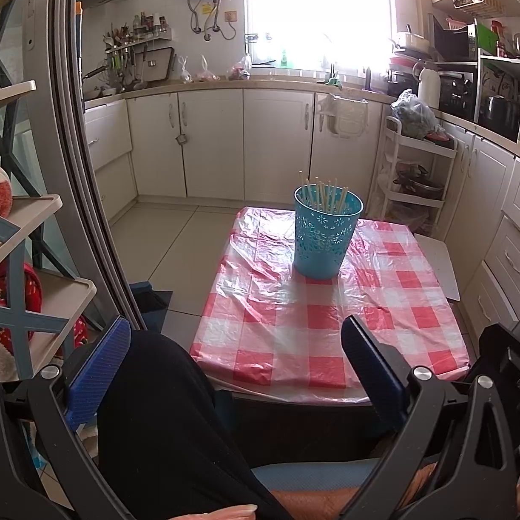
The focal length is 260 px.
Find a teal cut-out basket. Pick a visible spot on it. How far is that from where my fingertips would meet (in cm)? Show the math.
Where the fingertips would meet: pixel (233, 311), depth ≈ 13.1 cm
Teal cut-out basket: pixel (322, 234), depth ≈ 43.9 cm
Ahead = object depth - fingertip depth = 43.9 - 13.1 = 30.8 cm
Right of the fingertips ≈ 15.4 cm
Down from the fingertips ≈ -5.0 cm
Total distance = √(ahead² + right² + down²) = √(30.8² + 15.4² + (-5.0)²) = 34.8 cm
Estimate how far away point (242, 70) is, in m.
1.384
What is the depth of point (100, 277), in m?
0.489
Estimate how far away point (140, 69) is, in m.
1.529
